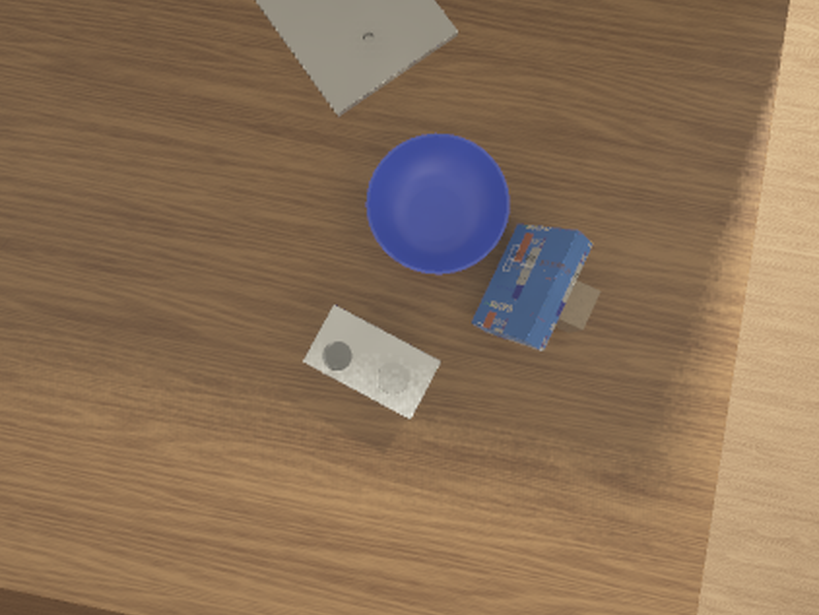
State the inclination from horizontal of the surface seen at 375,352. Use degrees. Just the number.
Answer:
1
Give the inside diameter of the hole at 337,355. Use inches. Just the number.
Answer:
1.2
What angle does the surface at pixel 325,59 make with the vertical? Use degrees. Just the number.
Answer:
90
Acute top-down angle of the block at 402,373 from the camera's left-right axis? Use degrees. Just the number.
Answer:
28
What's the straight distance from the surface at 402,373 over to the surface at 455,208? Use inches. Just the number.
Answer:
7.7
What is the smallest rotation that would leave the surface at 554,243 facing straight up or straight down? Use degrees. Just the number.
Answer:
50
